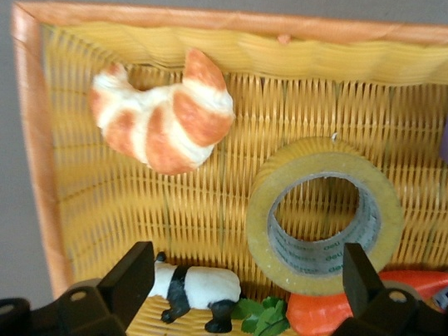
> If a cover slid in from the right edge of the image, would the croissant be hidden after or before the tape?
after
> Cropping steadily from the right border, which object starts losing pixels first: the croissant or the tape?
the tape
